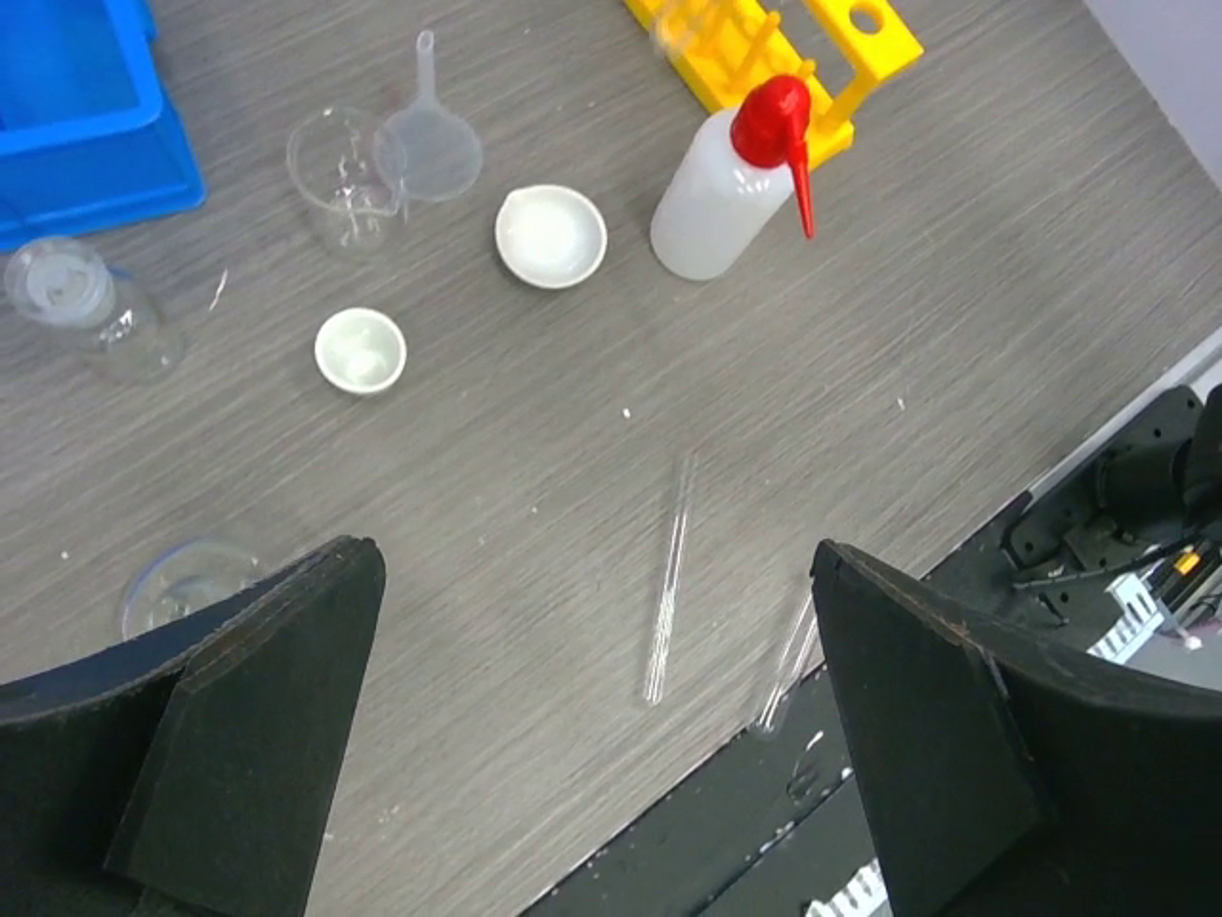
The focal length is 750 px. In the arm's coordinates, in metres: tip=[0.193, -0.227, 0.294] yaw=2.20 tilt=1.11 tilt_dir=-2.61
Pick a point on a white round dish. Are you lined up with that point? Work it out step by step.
White round dish: at (548, 228)
Spot straight below the gripper: (500, 603)
Error right in the picture ≈ 0.020 m
Error up in the picture ≈ 0.219 m
Picture right, in the arm's axes = (cos(yaw), sin(yaw)) = (cos(2.20), sin(2.20)) = (-0.589, 0.808)
Picture up, in the arm's axes = (-sin(yaw), cos(yaw)) = (-0.808, -0.589)
Move = error right × picture right + error up × picture up = 0.020 × (-0.589, 0.808) + 0.219 × (-0.808, -0.589) = (-0.189, -0.113) m
Target = tip + move = (0.193, -0.227) + (-0.189, -0.113) = (0.004, -0.340) m
Distance to move = √((-0.189)² + (-0.113)²) = 0.220 m
Lined up (within 0.02 m)? 0.220 ≥ 0.02, so no
